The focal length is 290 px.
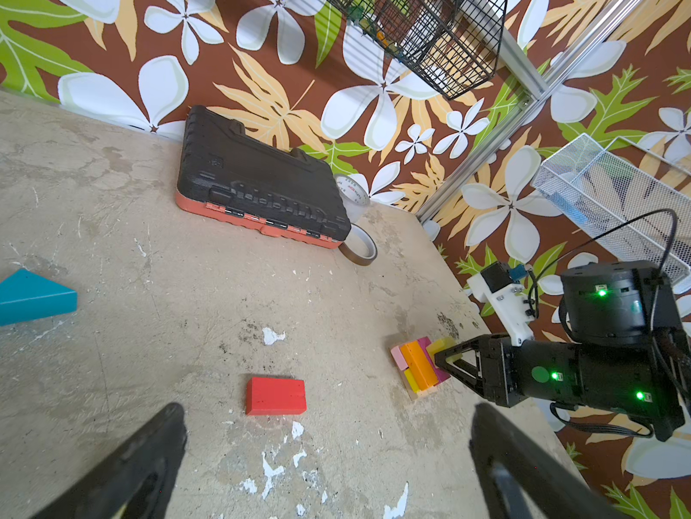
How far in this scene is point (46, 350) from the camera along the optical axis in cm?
21.7

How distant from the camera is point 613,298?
0.255m

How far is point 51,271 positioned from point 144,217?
4.24 inches

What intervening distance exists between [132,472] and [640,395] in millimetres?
352

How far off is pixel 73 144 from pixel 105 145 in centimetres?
3.2

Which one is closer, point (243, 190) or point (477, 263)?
point (243, 190)

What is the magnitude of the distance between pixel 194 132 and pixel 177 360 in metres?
0.293

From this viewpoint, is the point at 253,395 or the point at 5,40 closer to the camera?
the point at 253,395

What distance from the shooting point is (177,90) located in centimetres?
43.4

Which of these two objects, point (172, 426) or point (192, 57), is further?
point (192, 57)

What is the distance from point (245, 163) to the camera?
42.2 centimetres

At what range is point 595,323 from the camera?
0.871 feet

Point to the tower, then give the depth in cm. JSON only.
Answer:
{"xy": [417, 366], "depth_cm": 40.0}

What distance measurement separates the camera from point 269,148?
1.597ft

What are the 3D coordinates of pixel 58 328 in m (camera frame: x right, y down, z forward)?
(-0.240, 0.054, 0.229)

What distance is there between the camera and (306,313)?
15.62 inches

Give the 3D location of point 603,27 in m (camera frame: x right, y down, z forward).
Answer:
(0.518, -0.438, 0.614)

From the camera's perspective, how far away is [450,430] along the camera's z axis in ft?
1.393
